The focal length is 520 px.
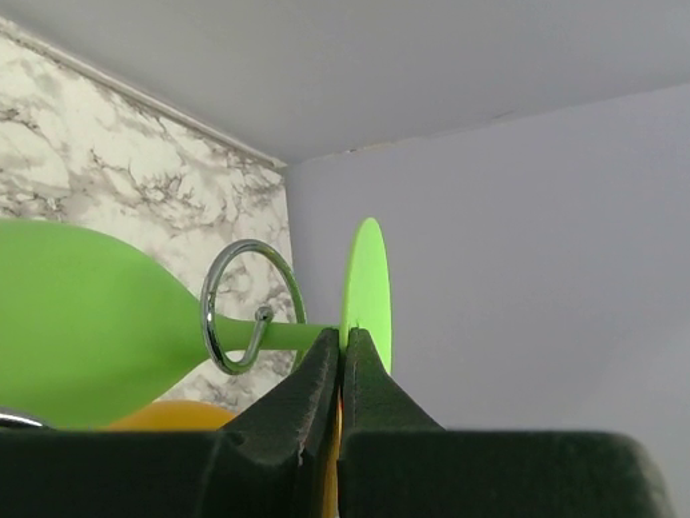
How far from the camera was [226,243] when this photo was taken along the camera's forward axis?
0.775 m

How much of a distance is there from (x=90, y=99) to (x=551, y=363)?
0.751 m

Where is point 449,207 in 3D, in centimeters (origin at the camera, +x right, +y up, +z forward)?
(18.5, 9.1, 92.2)

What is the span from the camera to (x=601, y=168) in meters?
0.828

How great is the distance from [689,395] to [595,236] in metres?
0.279

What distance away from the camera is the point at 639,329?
0.791m

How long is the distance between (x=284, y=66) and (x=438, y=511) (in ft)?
2.173

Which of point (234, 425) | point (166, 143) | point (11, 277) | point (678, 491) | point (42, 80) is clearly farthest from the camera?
point (678, 491)

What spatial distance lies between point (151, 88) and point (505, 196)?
1.870 ft

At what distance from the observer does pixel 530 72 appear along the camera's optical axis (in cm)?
71.8

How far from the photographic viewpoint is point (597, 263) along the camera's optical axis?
0.822 m

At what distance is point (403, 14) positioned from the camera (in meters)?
0.547

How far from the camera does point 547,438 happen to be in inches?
1.30

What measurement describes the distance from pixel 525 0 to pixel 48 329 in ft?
1.806

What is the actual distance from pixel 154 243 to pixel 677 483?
0.826 metres

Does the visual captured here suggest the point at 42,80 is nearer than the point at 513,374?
Yes

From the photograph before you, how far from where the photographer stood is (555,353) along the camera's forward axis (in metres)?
0.839

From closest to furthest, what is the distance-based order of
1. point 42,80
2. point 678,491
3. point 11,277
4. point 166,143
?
point 11,277 < point 42,80 < point 166,143 < point 678,491

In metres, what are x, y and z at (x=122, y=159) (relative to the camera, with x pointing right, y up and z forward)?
(-0.250, 0.112, 0.600)

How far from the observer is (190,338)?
183mm

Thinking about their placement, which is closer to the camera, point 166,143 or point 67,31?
point 67,31

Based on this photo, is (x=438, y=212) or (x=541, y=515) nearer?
(x=541, y=515)

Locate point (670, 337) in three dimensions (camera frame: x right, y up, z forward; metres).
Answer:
(0.501, -0.120, 0.774)
